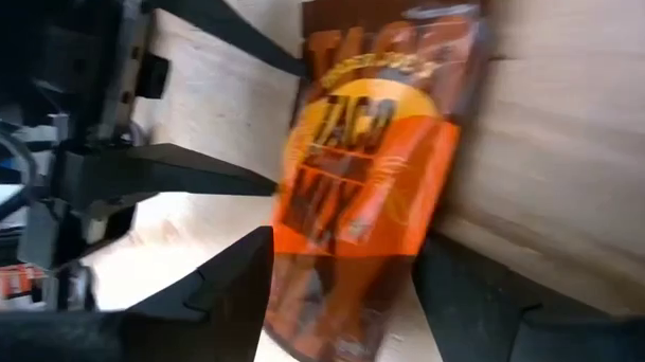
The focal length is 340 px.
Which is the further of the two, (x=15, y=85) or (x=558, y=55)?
(x=15, y=85)

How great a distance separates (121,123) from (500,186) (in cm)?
15.9

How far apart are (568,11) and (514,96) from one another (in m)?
0.022

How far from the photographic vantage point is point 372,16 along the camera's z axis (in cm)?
11.8

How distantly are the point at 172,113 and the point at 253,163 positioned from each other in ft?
0.327

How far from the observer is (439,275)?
90 millimetres

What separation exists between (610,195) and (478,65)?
0.146 feet

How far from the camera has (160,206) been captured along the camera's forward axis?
0.819ft

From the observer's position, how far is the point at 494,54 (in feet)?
0.304

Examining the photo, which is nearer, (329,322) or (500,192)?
(500,192)

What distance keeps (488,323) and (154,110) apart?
0.255 meters

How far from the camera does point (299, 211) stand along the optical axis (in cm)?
13.4

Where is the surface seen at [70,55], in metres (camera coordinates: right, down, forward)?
(-0.102, -0.051, 0.135)

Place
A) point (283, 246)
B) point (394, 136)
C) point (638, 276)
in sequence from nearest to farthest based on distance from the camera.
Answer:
point (638, 276) → point (394, 136) → point (283, 246)

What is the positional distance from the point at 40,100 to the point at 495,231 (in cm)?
17.3

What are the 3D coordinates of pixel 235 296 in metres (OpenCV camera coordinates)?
(-0.017, 0.023, 0.067)

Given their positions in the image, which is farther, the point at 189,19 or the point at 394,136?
the point at 189,19

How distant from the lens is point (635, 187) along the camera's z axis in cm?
7.5

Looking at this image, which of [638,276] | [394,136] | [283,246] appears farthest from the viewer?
[283,246]

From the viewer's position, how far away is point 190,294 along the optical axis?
6.1 centimetres

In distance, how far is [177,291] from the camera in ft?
0.205

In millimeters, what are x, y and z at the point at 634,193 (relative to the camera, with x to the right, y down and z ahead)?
(67, 3, 75)

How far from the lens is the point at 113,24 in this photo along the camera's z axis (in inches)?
5.65
